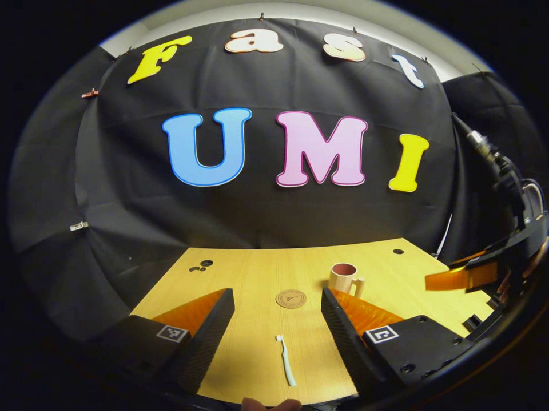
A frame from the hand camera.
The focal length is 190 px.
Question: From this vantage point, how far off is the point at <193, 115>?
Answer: 52 cm

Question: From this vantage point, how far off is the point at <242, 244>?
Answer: 75 cm

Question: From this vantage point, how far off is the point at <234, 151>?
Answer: 59 cm

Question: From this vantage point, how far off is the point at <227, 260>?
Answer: 68 cm

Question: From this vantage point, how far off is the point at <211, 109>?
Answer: 52 cm

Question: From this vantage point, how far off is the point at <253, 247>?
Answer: 76 cm

